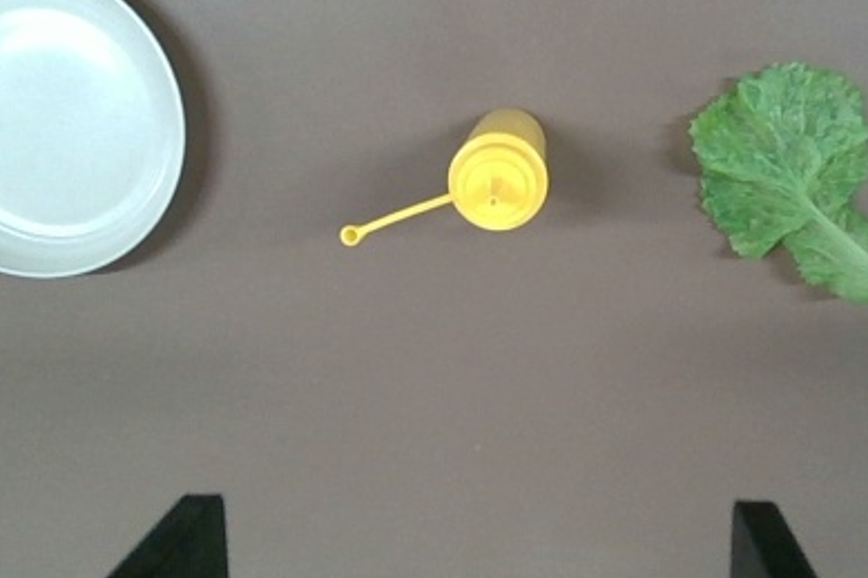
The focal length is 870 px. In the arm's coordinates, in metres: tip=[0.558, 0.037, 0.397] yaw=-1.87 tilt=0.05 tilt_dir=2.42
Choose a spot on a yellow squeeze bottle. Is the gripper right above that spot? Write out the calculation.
Yellow squeeze bottle: pixel (500, 164)
Going straight down, the gripper lands at: (534, 197)
Error right in the image ≈ -0.012 m
Error up in the image ≈ 0.039 m
Image right, in the arm's axes = (cos(yaw), sin(yaw)) = (cos(-1.87), sin(-1.87)) = (-0.295, -0.956)
Image up, in the arm's axes = (-sin(yaw), cos(yaw)) = (0.956, -0.295)
Move = error right × image right + error up × image up = -0.012 × (-0.295, -0.956) + 0.039 × (0.956, -0.295) = (0.041, 0.000) m
New position = tip + move = (0.558, 0.037) + (0.041, 0.000) = (0.599, 0.037) m
Length of the move = √(0.041² + 0.000²) = 0.041 m
Lined up (within 0.02 m)? 0.041 ≥ 0.02, so no
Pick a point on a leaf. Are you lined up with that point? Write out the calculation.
Leaf: pixel (784, 141)
Going straight down, the gripper lands at: (534, 197)
Error right in the image ≈ 0.154 m
Error up in the image ≈ 0.036 m
Image right, in the arm's axes = (cos(yaw), sin(yaw)) = (cos(-1.87), sin(-1.87)) = (-0.295, -0.956)
Image up, in the arm's axes = (-sin(yaw), cos(yaw)) = (0.956, -0.295)
Move = error right × image right + error up × image up = 0.154 × (-0.295, -0.956) + 0.036 × (0.956, -0.295) = (-0.011, -0.158) m
New position = tip + move = (0.558, 0.037) + (-0.011, -0.158) = (0.547, -0.121) m
Length of the move = √((-0.011)² + (-0.158)²) = 0.158 m
Lined up (within 0.02 m)? 0.158 ≥ 0.02, so no
